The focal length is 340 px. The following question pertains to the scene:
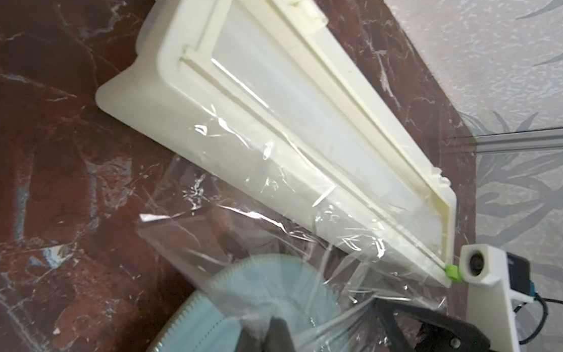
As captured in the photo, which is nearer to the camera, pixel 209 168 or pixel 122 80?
pixel 122 80

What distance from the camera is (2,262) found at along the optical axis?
145 mm

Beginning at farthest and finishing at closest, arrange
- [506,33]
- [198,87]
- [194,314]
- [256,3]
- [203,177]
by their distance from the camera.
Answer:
[506,33], [203,177], [194,314], [256,3], [198,87]

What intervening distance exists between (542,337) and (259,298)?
711 mm

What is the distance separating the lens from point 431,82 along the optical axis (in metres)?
0.564

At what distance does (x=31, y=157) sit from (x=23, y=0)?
0.070 meters

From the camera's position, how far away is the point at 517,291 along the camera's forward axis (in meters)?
0.309

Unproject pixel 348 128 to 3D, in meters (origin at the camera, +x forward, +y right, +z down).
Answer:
(0.231, 0.045, -0.031)

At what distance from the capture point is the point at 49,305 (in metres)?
0.159

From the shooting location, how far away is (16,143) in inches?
5.82

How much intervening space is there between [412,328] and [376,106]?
0.592 ft

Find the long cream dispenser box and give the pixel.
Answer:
(254, 79)

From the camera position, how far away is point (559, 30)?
1.639ft

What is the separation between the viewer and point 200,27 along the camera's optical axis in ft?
0.438

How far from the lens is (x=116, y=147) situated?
7.16 inches

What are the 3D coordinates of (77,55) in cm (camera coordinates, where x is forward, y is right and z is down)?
(16.6, -10.6, -5.9)

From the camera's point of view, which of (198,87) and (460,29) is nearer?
(198,87)

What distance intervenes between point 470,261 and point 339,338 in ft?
0.457
